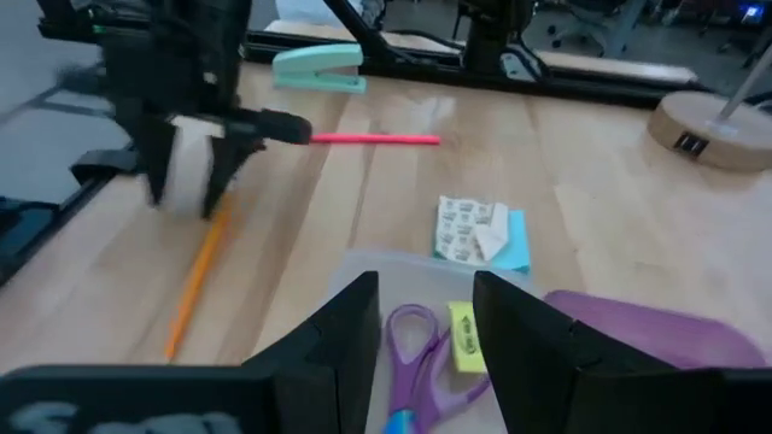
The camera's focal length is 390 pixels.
1. How close are the fingertips to the orange pencil, distance-wise (cm)? A rough figure will do. Answer in JSON.
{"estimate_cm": 23}
2. Seen from my wrist camera, is the purple-handled scissors above or below my line, and how far (cm)? A rough figure will do. Answer in JSON. Count up as positive.
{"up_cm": -12}
3. Determine the axial distance between the fingertips and the purple-handled scissors. Report lengths in cm. A rough figure will do. Answer in JSON.
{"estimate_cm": 7}
